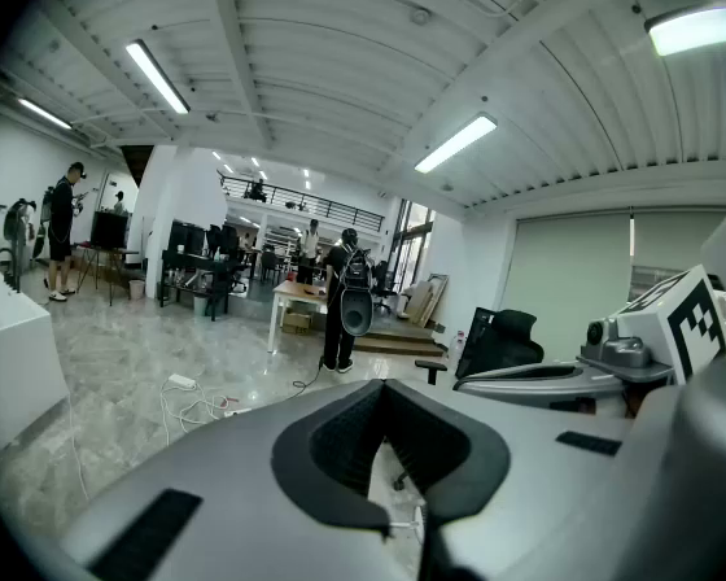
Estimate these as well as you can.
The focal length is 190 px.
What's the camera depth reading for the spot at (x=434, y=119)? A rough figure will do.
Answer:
1.5 metres
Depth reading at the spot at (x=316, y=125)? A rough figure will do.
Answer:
1.9 metres
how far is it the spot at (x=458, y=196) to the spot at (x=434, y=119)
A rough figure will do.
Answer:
2.0 metres
